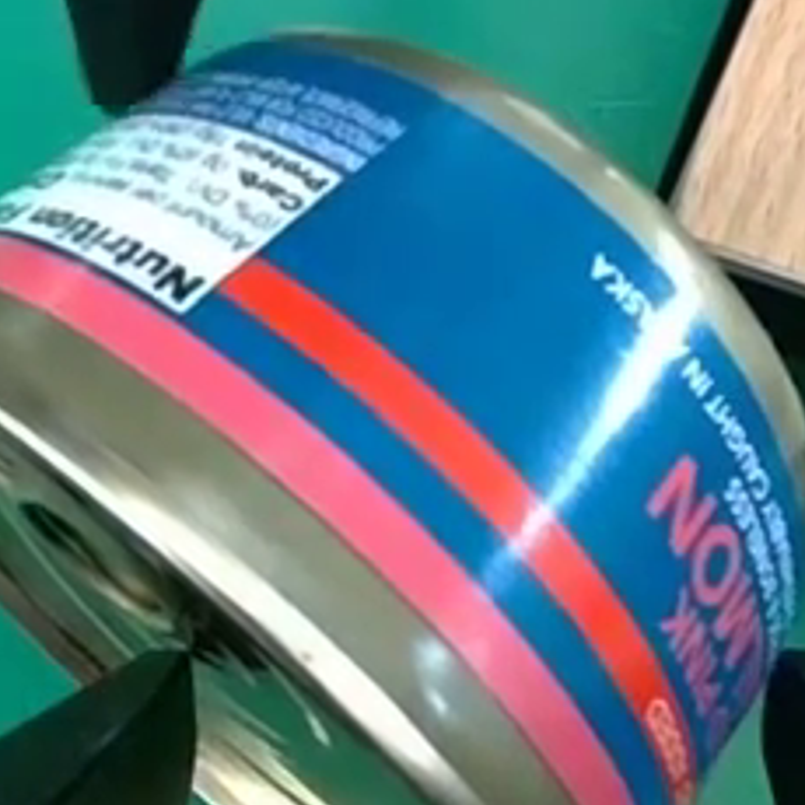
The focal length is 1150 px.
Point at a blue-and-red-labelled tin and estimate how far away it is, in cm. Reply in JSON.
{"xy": [323, 404], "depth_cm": 8.0}
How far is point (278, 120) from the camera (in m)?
0.09
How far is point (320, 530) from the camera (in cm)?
7.8
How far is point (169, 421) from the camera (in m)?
0.08
